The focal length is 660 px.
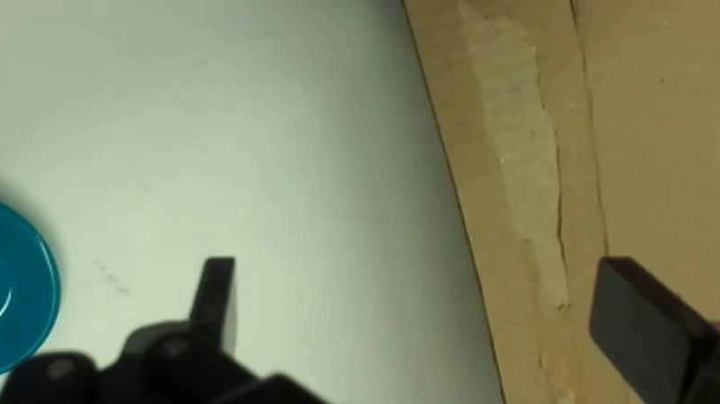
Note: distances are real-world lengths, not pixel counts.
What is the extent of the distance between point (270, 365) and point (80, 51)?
0.616 ft

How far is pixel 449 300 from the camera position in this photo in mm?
370

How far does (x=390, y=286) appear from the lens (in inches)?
14.18

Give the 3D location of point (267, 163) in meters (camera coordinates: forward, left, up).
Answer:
(0.329, 0.047, 0.020)

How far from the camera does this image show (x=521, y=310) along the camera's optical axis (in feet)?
0.831

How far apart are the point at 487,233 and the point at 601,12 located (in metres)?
0.089

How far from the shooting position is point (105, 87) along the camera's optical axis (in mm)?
302

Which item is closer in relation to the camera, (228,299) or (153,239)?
(228,299)

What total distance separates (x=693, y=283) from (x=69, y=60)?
287mm

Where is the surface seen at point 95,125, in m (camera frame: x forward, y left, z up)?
(0.305, 0.126, 0.037)

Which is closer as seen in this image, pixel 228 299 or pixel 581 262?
pixel 228 299

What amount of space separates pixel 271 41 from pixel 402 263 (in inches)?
5.30

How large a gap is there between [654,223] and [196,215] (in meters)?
0.203

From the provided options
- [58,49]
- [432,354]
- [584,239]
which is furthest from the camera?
[432,354]

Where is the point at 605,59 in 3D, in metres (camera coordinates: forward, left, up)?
(0.251, -0.088, 0.052)

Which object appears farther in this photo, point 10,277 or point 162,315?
point 162,315

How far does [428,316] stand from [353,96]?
128 millimetres

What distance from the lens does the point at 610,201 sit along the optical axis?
0.265 meters

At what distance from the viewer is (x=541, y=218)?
0.250 meters

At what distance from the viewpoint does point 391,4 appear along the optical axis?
0.326m

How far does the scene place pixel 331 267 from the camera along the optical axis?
1.147 feet

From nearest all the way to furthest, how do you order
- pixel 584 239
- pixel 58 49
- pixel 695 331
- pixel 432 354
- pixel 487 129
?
pixel 695 331 → pixel 487 129 → pixel 584 239 → pixel 58 49 → pixel 432 354

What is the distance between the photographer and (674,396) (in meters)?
0.136
